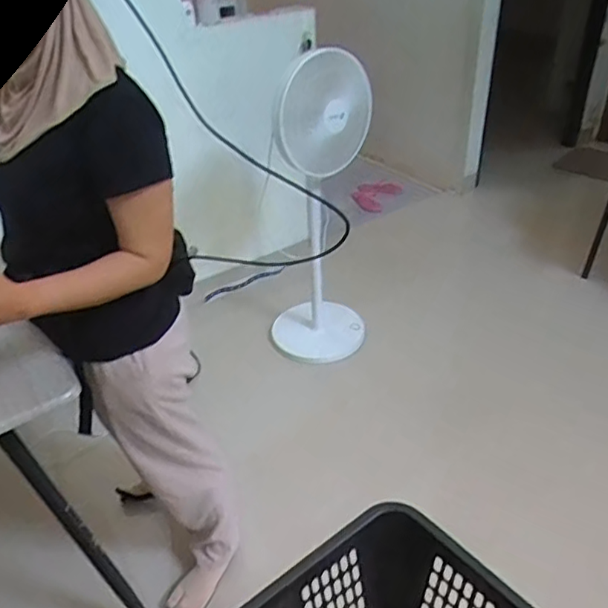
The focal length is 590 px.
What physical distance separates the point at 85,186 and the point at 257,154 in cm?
114.4

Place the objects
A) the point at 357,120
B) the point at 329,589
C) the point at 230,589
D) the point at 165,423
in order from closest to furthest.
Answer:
the point at 329,589 < the point at 165,423 < the point at 230,589 < the point at 357,120

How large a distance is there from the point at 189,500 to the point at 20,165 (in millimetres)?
729

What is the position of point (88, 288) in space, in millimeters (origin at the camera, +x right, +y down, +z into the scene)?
(-300, -22, 815)

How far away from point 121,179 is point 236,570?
3.175ft

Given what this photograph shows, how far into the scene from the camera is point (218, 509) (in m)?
1.249

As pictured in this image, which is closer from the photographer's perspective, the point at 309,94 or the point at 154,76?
the point at 309,94

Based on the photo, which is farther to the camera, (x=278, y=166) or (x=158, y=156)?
(x=278, y=166)

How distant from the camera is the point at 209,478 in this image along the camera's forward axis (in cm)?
119.1

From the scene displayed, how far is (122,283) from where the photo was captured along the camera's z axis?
0.831m

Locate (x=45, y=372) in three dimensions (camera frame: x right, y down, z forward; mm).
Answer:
(-399, 105, 904)

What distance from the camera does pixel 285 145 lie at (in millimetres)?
1557

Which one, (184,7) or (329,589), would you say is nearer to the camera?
(329,589)

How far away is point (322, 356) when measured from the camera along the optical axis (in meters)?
1.949

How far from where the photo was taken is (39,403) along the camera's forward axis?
0.855 metres

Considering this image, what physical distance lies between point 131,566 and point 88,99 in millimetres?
1542

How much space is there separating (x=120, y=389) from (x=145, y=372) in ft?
0.154

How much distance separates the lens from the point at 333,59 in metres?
1.319

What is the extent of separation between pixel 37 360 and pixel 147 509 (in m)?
0.836

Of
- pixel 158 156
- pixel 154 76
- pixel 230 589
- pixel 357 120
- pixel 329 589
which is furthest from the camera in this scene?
pixel 154 76

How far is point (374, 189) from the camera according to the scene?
2.882 metres

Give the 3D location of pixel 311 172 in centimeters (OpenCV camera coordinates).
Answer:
(2.1, -36.2, 160.5)

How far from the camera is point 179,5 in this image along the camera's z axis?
1.613 m
